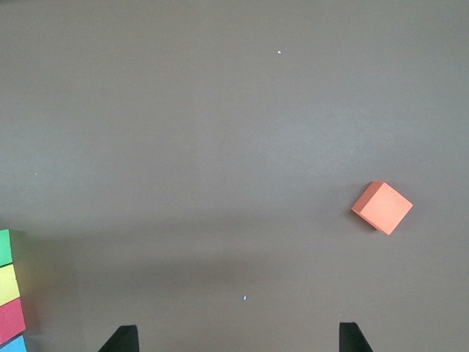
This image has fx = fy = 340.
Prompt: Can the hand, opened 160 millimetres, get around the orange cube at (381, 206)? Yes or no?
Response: Yes.

